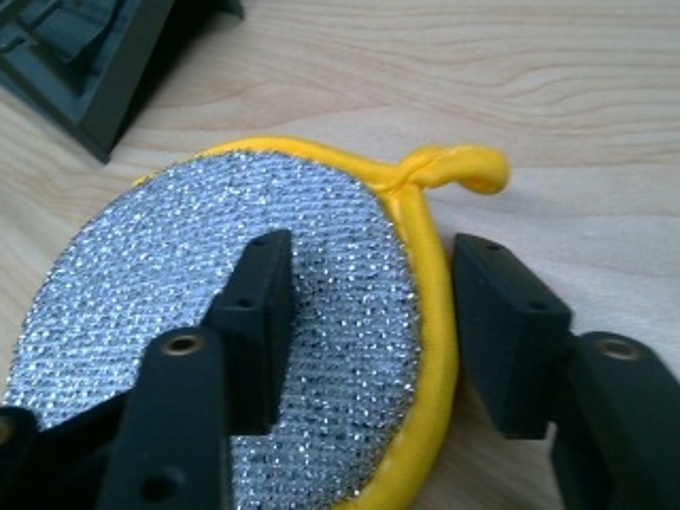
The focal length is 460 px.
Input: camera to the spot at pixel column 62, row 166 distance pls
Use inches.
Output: 7.9 inches
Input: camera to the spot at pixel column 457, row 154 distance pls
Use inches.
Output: 3.6 inches
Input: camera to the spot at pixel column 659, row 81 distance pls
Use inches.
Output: 5.3 inches
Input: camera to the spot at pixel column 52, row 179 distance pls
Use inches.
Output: 7.8 inches
